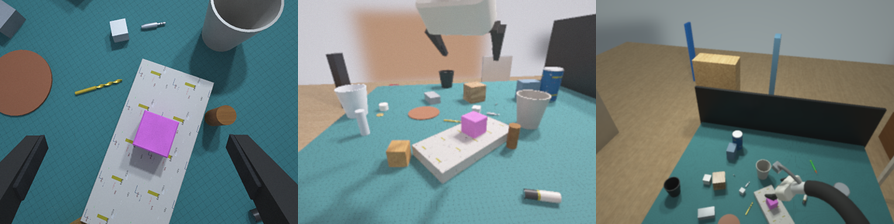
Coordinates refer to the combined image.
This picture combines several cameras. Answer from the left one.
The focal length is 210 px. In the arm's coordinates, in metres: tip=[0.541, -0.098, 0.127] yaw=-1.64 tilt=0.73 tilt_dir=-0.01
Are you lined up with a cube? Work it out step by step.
Cube: pixel (155, 134)
Where the gripper would land if it went straight down: (142, 136)
Offset right in the picture ≈ 0.016 m
Offset up in the picture ≈ 0.002 m
Picture right, in the arm's axes = (cos(yaw), sin(yaw)) = (cos(-1.64), sin(-1.64)) = (-0.069, -0.998)
Picture up, in the arm's axes = (-sin(yaw), cos(yaw)) = (0.998, -0.069)
Move = offset right × picture right + offset up × picture up = 0.016 × (-0.069, -0.998) + 0.002 × (0.998, -0.069) = (0.001, -0.016) m
Target = tip + move = (0.541, -0.098) + (0.001, -0.016) = (0.542, -0.114) m
Length of the move = √(0.001² + (-0.016)²) = 0.016 m
Lined up (within 0.02 m)? 0.016 < 0.02, so yes
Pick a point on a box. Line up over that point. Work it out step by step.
Box: pixel (141, 172)
Where the gripper would land if it went straight down: (142, 136)
Offset right in the picture ≈ -0.002 m
Offset up in the picture ≈ -0.047 m
Picture right, in the arm's axes = (cos(yaw), sin(yaw)) = (cos(-1.64), sin(-1.64)) = (-0.069, -0.998)
Picture up, in the arm's axes = (-sin(yaw), cos(yaw)) = (0.998, -0.069)
Move = offset right × picture right + offset up × picture up = -0.002 × (-0.069, -0.998) + (-0.047) × (0.998, -0.069) = (-0.047, 0.005) m
Target = tip + move = (0.541, -0.098) + (-0.047, 0.005) = (0.494, -0.093) m
Length of the move = √((-0.047)² + 0.005²) = 0.047 m
Lined up already (within 0.02 m)? 0.047 ≥ 0.02, so no
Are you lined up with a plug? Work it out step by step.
Plug: pixel (151, 25)
Where the gripper would land if it went straight down: (142, 136)
Offset right in the picture ≈ 0.015 m
Offset up in the picture ≈ 0.167 m
Picture right, in the arm's axes = (cos(yaw), sin(yaw)) = (cos(-1.64), sin(-1.64)) = (-0.069, -0.998)
Picture up, in the arm's axes = (-sin(yaw), cos(yaw)) = (0.998, -0.069)
Move = offset right × picture right + offset up × picture up = 0.015 × (-0.069, -0.998) + 0.167 × (0.998, -0.069) = (0.166, -0.026) m
Target = tip + move = (0.541, -0.098) + (0.166, -0.026) = (0.707, -0.124) m
Length of the move = √(0.166² + (-0.026)²) = 0.168 m
Lined up (within 0.02 m)? 0.168 ≥ 0.02, so no
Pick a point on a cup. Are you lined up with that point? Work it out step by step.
Cup: pixel (240, 8)
Where the gripper would land if it went straight down: (142, 136)
Offset right in the picture ≈ 0.140 m
Offset up in the picture ≈ 0.176 m
Picture right, in the arm's axes = (cos(yaw), sin(yaw)) = (cos(-1.64), sin(-1.64)) = (-0.069, -0.998)
Picture up, in the arm's axes = (-sin(yaw), cos(yaw)) = (0.998, -0.069)
Move = offset right × picture right + offset up × picture up = 0.140 × (-0.069, -0.998) + 0.176 × (0.998, -0.069) = (0.166, -0.152) m
Target = tip + move = (0.541, -0.098) + (0.166, -0.152) = (0.707, -0.250) m
Length of the move = √(0.166² + (-0.152)²) = 0.225 m
Lined up (within 0.02 m)? 0.225 ≥ 0.02, so no
